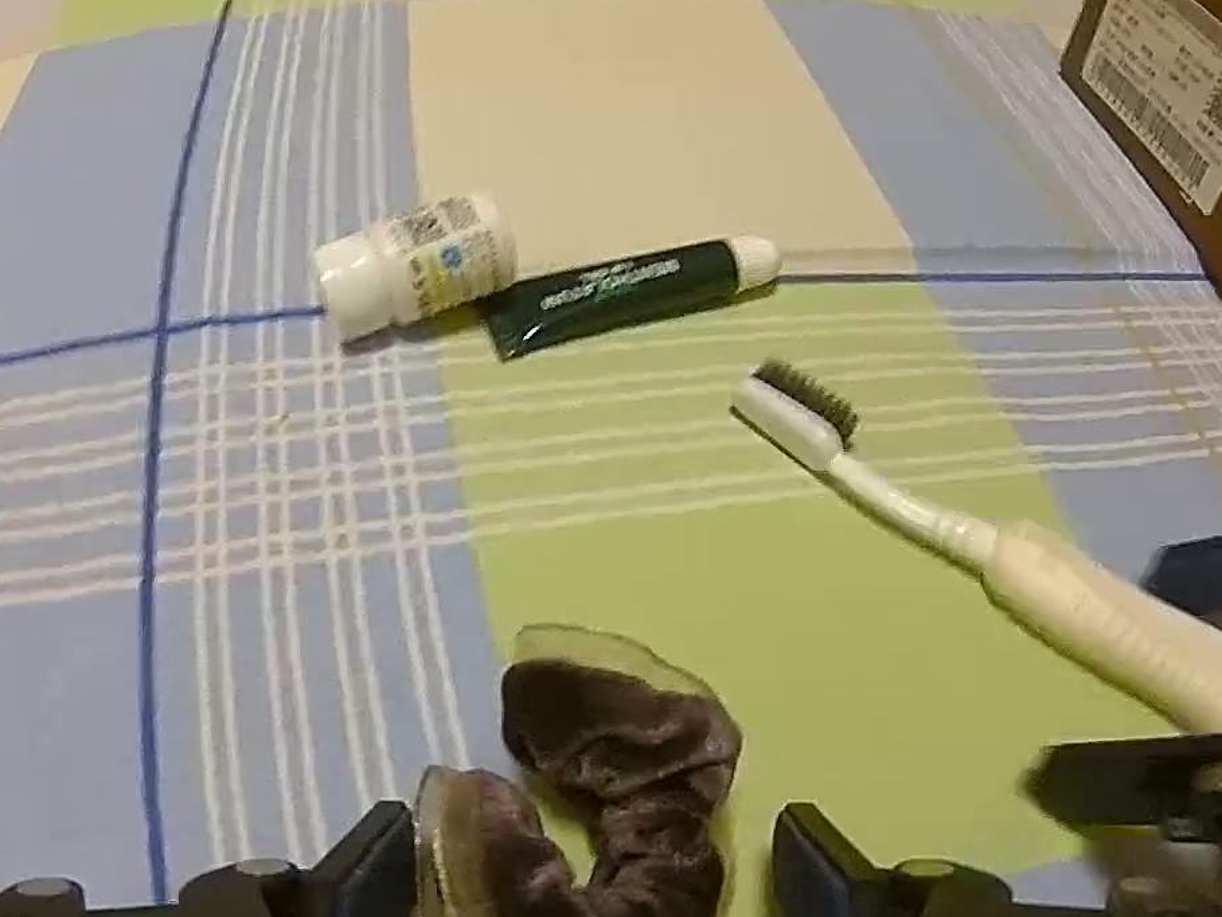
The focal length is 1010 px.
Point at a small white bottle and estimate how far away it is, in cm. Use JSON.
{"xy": [433, 258], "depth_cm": 22.6}
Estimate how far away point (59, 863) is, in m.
0.165
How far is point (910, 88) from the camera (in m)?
0.334
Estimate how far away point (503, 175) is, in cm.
27.8
